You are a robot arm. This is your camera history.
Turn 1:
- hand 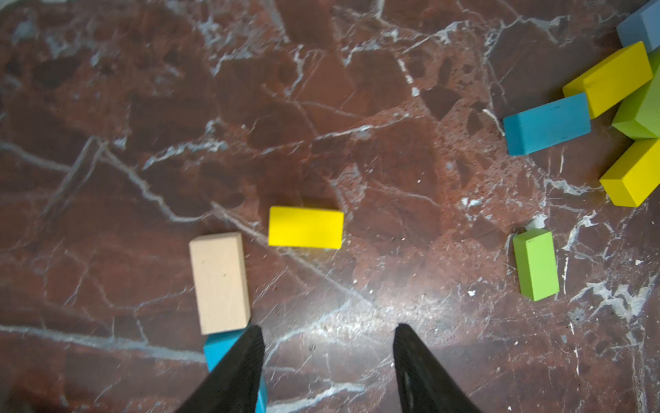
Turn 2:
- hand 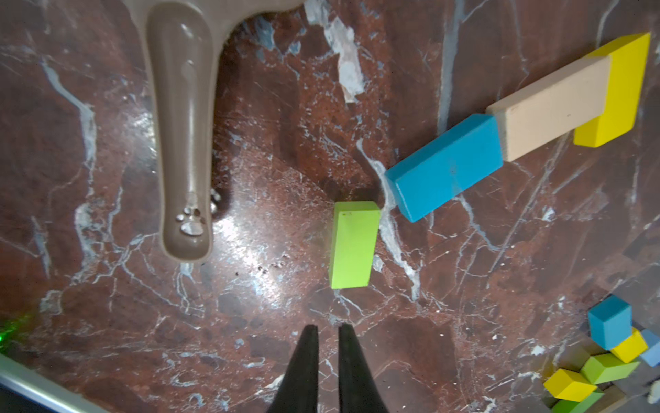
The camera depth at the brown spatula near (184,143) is 0.09 m.
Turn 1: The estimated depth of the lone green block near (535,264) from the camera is 0.19 m.
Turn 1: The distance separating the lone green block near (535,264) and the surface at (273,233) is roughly 0.21 m.
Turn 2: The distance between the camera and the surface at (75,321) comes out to 0.13 m.
